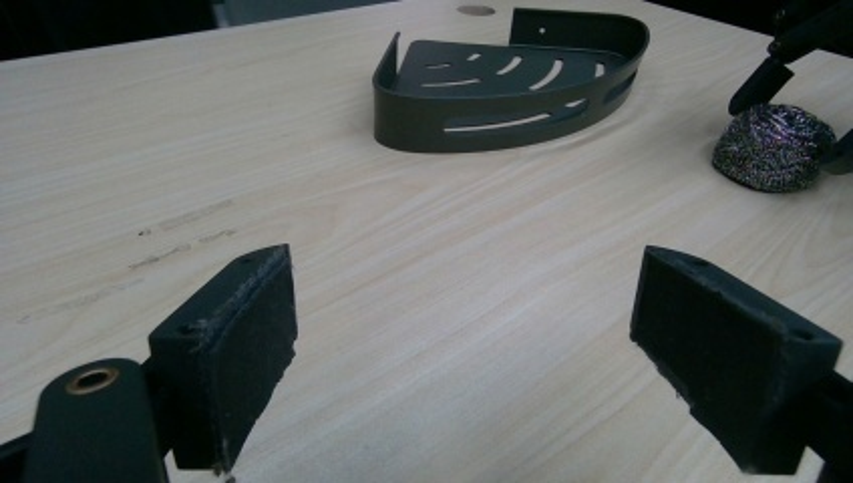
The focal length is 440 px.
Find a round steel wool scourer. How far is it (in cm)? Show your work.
Location: (773, 141)
Endpoints: (753, 187), (793, 106)
Span in pixels = sqrt((793 - 753)^2 + (187 - 106)^2) = 90 px
Real span ≈ 5.4 cm
Distance = focal length * real span / span in pixels = 440 * 5.4 / 90 = 26.4 cm
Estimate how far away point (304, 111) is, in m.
0.339
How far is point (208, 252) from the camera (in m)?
0.225
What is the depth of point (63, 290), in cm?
20.4
